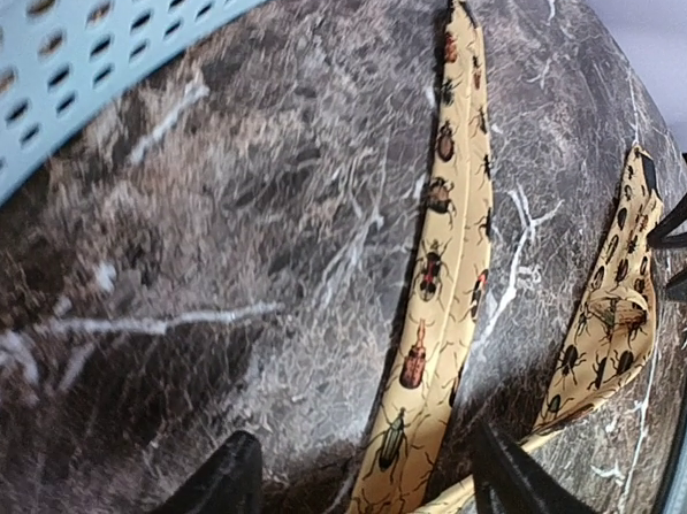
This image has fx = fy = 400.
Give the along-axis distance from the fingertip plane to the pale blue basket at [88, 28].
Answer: 2.5 cm.
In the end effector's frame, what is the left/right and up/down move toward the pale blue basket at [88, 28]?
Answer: Left by 7.0 cm and up by 10.6 cm.
